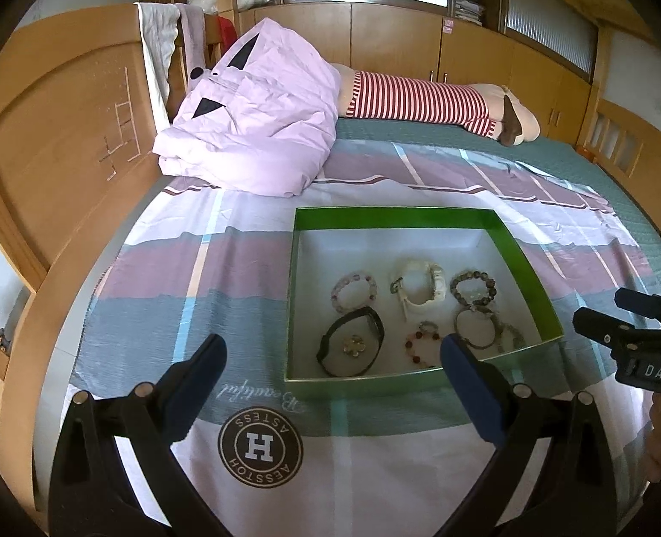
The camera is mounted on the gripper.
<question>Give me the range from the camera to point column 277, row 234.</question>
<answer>38.3 centimeters</answer>
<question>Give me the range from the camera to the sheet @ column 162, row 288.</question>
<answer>31.4 centimeters</answer>
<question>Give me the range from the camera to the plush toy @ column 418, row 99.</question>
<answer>72.5 centimeters</answer>
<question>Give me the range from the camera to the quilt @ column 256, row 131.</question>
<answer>45.0 centimeters</answer>
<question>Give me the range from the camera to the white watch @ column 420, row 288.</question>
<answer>30.1 centimeters</answer>
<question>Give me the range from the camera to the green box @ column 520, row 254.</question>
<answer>26.1 centimeters</answer>
